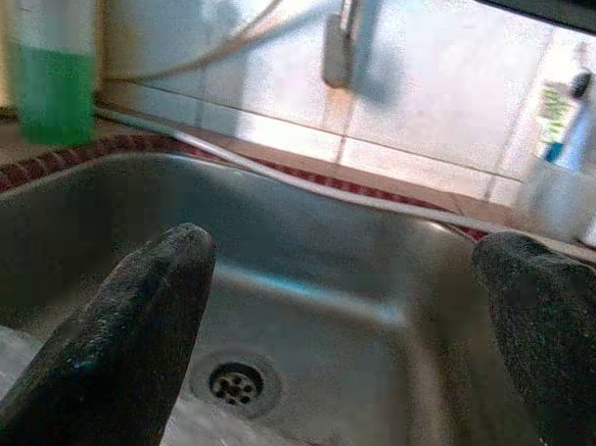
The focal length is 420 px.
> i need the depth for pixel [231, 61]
50.0 cm
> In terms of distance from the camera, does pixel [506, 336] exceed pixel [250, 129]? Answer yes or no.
no
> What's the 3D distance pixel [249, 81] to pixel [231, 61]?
3.1 cm
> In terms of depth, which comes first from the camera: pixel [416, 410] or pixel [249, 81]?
pixel [416, 410]
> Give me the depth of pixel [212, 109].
52.6 cm
